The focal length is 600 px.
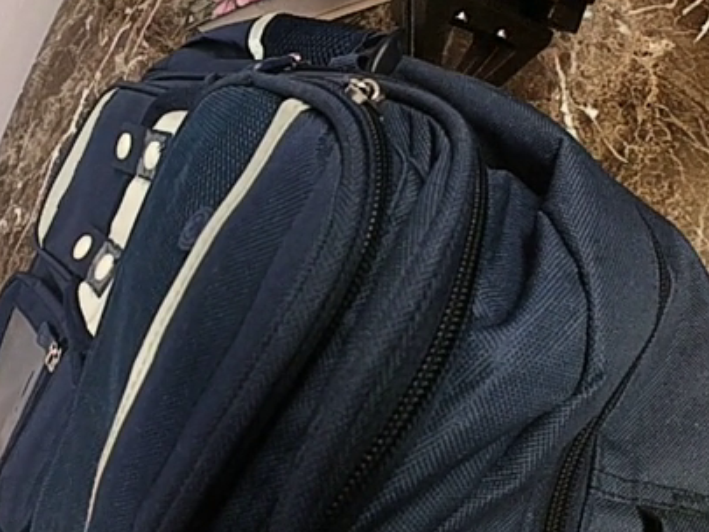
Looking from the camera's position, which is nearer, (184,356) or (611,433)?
(184,356)

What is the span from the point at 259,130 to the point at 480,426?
3.32 inches

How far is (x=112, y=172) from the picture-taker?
0.989 ft

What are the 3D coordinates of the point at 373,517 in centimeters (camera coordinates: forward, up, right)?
(10.9, -4.8, 0.5)

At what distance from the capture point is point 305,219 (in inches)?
4.72

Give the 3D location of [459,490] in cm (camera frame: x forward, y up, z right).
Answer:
(11.6, -4.5, 2.2)

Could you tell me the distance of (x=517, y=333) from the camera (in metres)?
0.115

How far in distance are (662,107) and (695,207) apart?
62mm

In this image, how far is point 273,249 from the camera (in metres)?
0.122

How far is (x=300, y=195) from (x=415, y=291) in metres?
0.033

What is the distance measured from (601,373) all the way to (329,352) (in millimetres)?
59

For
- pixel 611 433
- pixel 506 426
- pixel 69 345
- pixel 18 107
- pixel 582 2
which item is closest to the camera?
pixel 506 426

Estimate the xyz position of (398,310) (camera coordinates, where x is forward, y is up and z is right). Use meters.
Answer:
(0.109, -0.008, 0.008)

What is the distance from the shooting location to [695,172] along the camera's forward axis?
0.275 metres

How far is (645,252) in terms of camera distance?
5.40 inches

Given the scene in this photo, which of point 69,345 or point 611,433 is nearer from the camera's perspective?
point 611,433

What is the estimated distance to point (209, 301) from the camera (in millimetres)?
125

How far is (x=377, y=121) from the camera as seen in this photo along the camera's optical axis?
0.129 m

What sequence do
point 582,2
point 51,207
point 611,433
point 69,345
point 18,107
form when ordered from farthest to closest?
point 18,107 → point 51,207 → point 69,345 → point 582,2 → point 611,433

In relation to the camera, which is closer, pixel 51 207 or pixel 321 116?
pixel 321 116

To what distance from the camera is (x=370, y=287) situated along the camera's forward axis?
0.115 metres

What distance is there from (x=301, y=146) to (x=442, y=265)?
0.042 metres

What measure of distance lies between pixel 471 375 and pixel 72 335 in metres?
0.234
